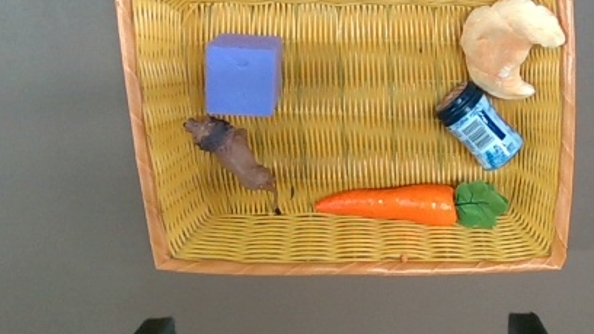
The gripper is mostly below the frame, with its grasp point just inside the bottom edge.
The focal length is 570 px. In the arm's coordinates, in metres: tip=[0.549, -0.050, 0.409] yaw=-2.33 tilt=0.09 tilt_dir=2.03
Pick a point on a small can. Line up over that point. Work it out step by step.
Small can: at (468, 114)
Where the gripper would land: (380, 95)
Offset right in the image: about 0.082 m
Offset up in the image: about -0.011 m
Image right, in the arm's axes = (cos(yaw), sin(yaw)) = (cos(-2.33), sin(-2.33)) = (-0.688, -0.725)
Image up, in the arm's axes = (-sin(yaw), cos(yaw)) = (0.725, -0.688)
Move = offset right * image right + offset up * image up = 0.082 * (-0.688, -0.725) + (-0.011) * (0.725, -0.688) = (-0.064, -0.052) m
New position = tip + move = (0.549, -0.050) + (-0.064, -0.052) = (0.485, -0.102) m
Distance to move = sqrt((-0.064)^2 + (-0.052)^2) = 0.082 m
Lined up already (within 0.02 m)? 0.082 >= 0.02, so no
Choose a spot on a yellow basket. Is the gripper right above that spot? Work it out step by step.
Yellow basket: at (367, 28)
Where the gripper would land: (380, 95)
Offset right in the image: about -0.012 m
Offset up in the image: about 0.066 m
Image right, in the arm's axes = (cos(yaw), sin(yaw)) = (cos(-2.33), sin(-2.33)) = (-0.688, -0.725)
Image up, in the arm's axes = (-sin(yaw), cos(yaw)) = (0.725, -0.688)
Move = offset right * image right + offset up * image up = -0.012 * (-0.688, -0.725) + 0.066 * (0.725, -0.688) = (0.056, -0.037) m
New position = tip + move = (0.549, -0.050) + (0.056, -0.037) = (0.605, -0.087) m
Distance to move = sqrt(0.056^2 + (-0.037)^2) = 0.067 m
Lined up (within 0.02 m)? 0.067 >= 0.02, so no
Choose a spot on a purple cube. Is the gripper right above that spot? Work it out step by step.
Purple cube: at (243, 63)
Where the gripper would land: (380, 95)
Offset right in the image: about -0.118 m
Offset up in the image: about 0.040 m
Image right, in the arm's axes = (cos(yaw), sin(yaw)) = (cos(-2.33), sin(-2.33)) = (-0.688, -0.725)
Image up, in the arm's axes = (-sin(yaw), cos(yaw)) = (0.725, -0.688)
Move = offset right * image right + offset up * image up = -0.118 * (-0.688, -0.725) + 0.040 * (0.725, -0.688) = (0.110, 0.058) m
New position = tip + move = (0.549, -0.050) + (0.110, 0.058) = (0.659, 0.008) m
Distance to move = sqrt(0.110^2 + 0.058^2) = 0.124 m
Lined up (within 0.02 m)? 0.124 >= 0.02, so no
